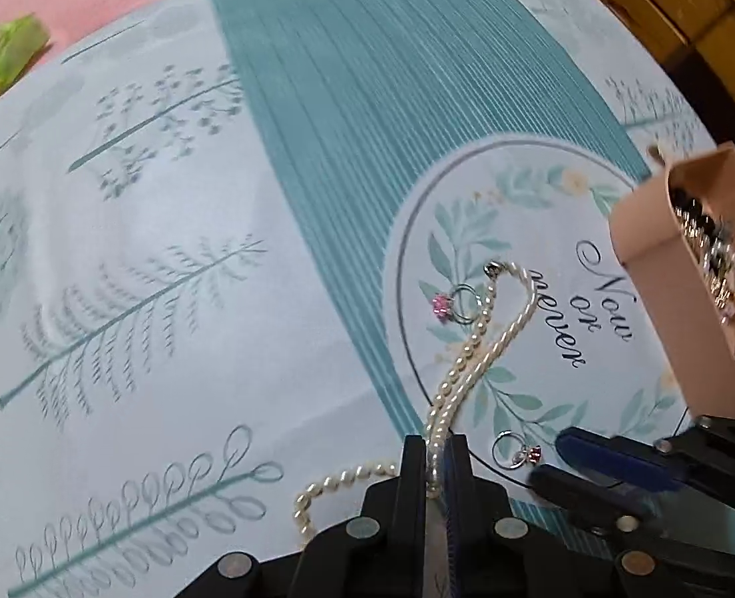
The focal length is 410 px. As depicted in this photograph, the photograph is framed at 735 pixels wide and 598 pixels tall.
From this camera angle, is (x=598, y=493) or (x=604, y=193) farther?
(x=604, y=193)

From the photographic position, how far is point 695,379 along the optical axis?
166mm

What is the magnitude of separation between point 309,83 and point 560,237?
0.162 metres

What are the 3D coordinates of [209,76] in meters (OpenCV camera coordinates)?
(-0.096, -0.130, 0.202)

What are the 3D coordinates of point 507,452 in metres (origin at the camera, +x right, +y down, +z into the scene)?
(0.062, 0.068, 0.166)

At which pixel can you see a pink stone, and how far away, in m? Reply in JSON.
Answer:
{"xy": [452, 303], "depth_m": 0.181}

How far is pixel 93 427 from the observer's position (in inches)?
5.81

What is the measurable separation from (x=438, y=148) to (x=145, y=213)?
151 millimetres

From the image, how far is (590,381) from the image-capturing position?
18.0cm

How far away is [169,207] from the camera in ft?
0.585

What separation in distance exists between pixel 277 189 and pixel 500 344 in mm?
127

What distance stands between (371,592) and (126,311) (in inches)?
6.16

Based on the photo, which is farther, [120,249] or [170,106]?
[170,106]

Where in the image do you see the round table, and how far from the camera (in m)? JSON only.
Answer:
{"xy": [361, 93], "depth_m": 0.208}

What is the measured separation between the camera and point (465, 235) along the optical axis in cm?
19.2

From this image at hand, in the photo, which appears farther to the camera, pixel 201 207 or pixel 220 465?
pixel 201 207

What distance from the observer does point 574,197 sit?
209 millimetres

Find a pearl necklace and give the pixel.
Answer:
[483, 354]

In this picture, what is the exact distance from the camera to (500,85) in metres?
0.226

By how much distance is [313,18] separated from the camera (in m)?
0.223
